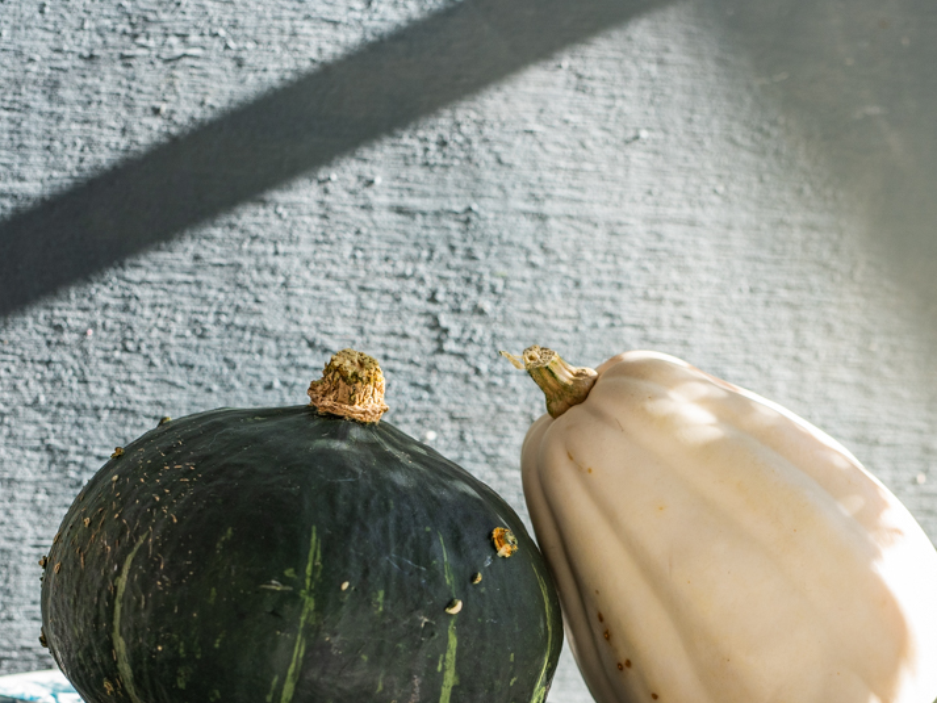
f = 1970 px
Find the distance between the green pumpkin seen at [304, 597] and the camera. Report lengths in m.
Approx. 0.634 metres
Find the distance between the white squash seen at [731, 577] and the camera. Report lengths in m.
Approx. 0.685 metres
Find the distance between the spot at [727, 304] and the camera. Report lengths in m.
Approx. 0.914 metres
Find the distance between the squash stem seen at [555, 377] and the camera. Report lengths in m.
Approx. 0.739 metres
